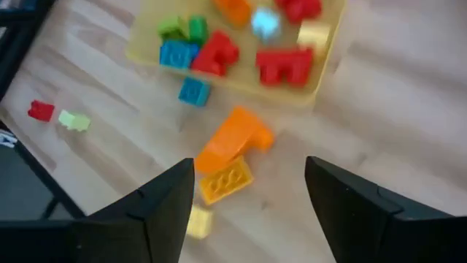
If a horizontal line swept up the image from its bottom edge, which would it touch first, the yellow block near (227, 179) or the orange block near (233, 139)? the yellow block
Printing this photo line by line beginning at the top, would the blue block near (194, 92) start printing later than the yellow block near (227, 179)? no
